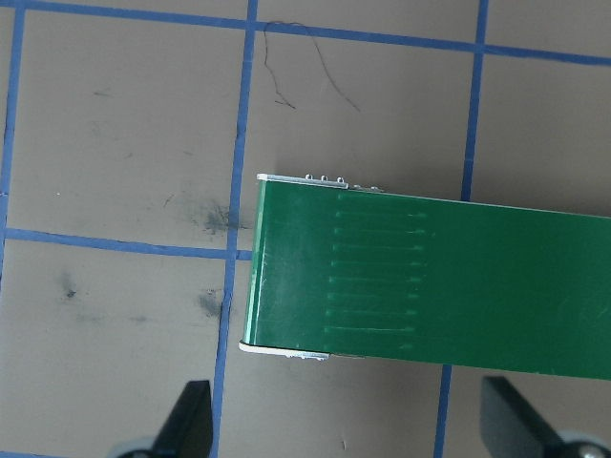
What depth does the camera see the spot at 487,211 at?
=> 401 mm
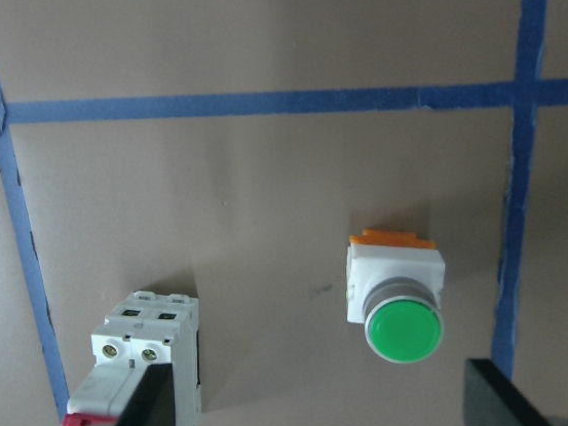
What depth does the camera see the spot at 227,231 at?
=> 230 mm
